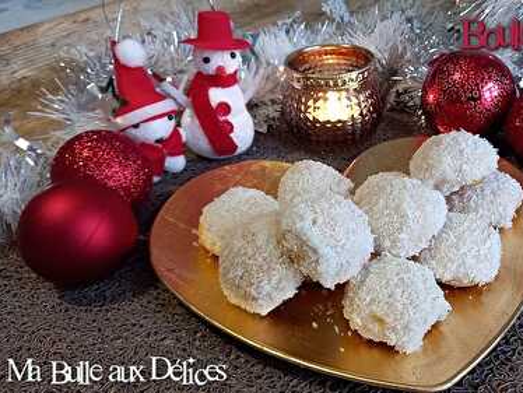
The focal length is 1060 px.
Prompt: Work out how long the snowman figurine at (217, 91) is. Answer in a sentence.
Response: The physical length of the snowman figurine at (217, 91) comes to roughly 86 millimeters.

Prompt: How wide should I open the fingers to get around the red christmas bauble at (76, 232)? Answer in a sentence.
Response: A grasp on the red christmas bauble at (76, 232) requires a jaw opening of about 57 millimeters.

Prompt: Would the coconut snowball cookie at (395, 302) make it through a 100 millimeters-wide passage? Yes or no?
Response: Yes.

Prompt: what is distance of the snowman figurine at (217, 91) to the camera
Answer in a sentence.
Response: Looking through the camera, the snowman figurine at (217, 91) is about 626 millimeters away.

